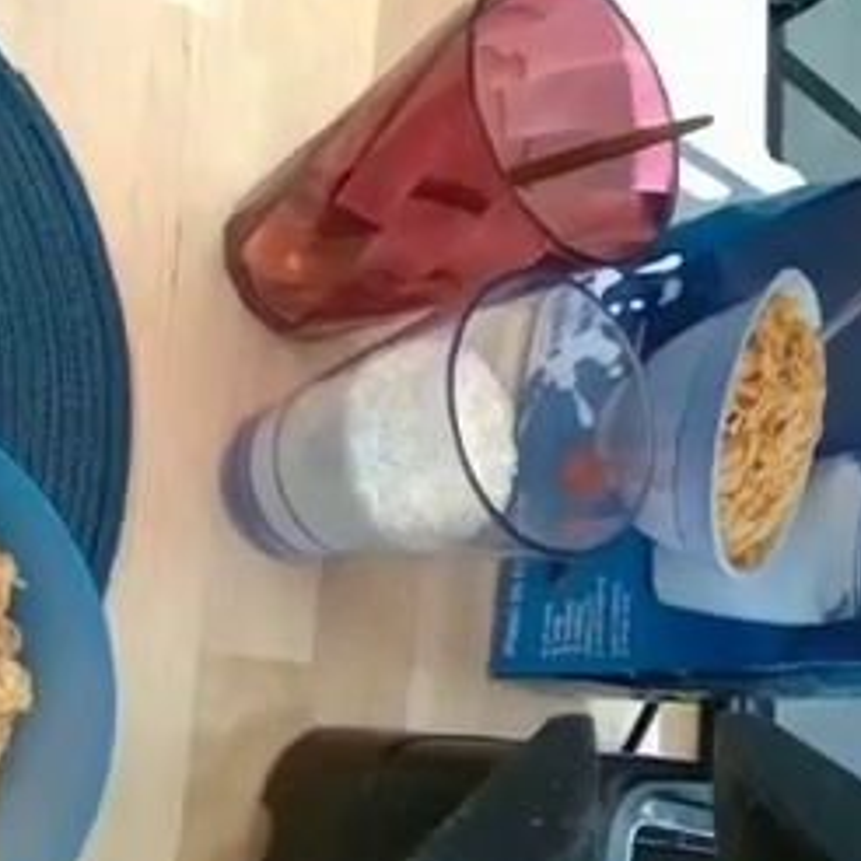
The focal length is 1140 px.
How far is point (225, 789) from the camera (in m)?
0.418
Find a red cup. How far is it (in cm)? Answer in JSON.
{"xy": [411, 208], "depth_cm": 35.5}
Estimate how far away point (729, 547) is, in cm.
43.1
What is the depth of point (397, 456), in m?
0.348
